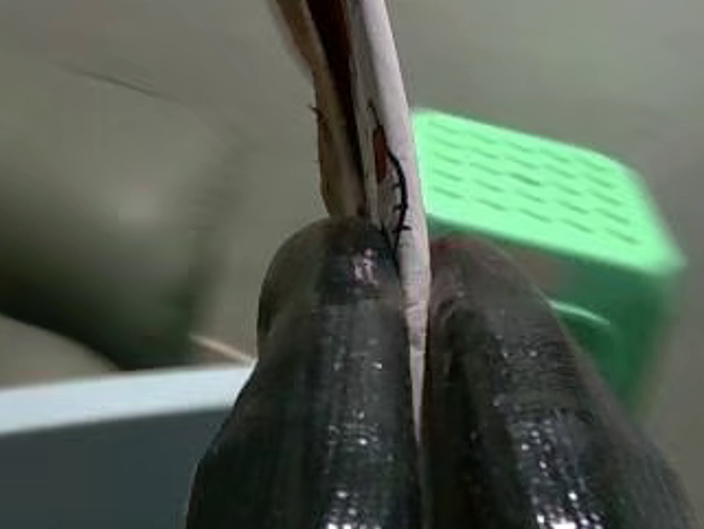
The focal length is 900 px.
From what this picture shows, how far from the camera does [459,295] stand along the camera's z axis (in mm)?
79

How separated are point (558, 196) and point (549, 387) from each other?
0.793 metres

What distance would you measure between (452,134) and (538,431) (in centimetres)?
85.4

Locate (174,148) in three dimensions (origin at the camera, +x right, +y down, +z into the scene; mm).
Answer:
(-172, -113, 855)

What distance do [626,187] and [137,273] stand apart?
48.1 cm

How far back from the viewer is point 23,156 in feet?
2.718

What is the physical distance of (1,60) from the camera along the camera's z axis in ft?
2.889

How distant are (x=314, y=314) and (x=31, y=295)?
2.632ft

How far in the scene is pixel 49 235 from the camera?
81.8cm

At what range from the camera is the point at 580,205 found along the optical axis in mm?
829

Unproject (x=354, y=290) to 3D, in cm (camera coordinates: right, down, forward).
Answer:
(0.0, 0.2, 7.9)

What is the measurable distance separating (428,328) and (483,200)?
2.389ft

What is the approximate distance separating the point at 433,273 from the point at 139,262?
0.760 meters

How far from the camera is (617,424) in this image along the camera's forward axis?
6.6 centimetres

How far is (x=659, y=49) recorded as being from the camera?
0.964 m

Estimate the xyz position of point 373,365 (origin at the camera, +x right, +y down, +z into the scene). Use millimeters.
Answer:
(2, 8, 69)

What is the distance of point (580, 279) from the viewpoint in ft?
2.527

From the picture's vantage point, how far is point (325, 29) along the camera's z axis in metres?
0.106

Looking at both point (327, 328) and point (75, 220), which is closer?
point (327, 328)
